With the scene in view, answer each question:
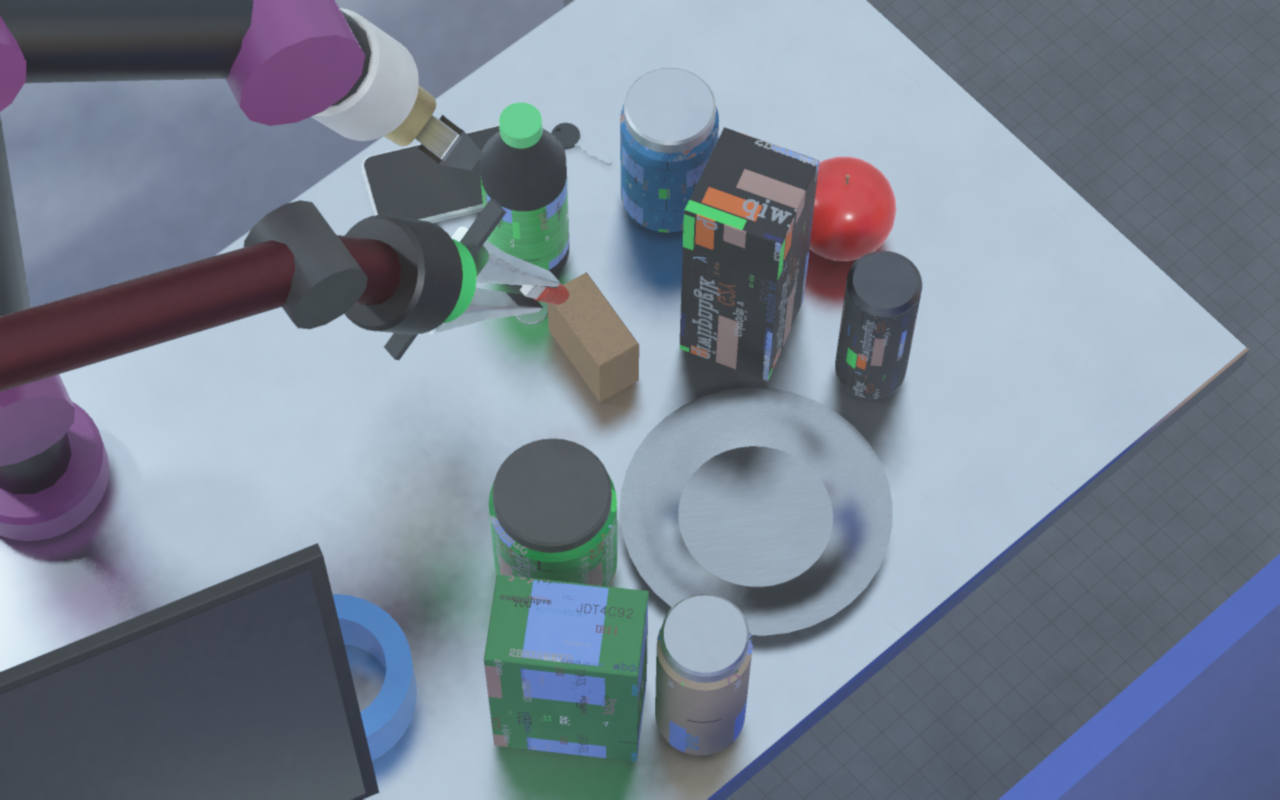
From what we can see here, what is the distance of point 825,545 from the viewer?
6.607ft

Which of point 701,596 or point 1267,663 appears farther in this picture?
point 701,596

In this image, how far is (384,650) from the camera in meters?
1.93

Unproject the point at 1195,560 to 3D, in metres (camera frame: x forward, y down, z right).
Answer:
(2.992, 0.171, 0.591)

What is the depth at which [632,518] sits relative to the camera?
201.1 cm

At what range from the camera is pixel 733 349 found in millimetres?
2057

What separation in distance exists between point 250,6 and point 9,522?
51.5 centimetres

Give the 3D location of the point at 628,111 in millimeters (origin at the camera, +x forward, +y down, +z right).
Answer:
(2035, -209, -8)

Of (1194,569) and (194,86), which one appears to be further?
(1194,569)

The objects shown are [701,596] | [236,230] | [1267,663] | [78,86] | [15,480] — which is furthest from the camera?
[236,230]

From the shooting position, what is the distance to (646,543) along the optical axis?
2004 mm

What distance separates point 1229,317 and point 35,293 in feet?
4.44

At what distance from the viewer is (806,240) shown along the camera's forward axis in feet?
6.59

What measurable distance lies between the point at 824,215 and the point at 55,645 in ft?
2.08

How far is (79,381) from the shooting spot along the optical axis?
2.08 meters

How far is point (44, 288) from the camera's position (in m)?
2.48

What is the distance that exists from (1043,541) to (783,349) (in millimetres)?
985

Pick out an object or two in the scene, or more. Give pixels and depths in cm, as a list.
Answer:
- plug [546,293]: 194.4 cm
- bottle [528,188]: 199.9 cm
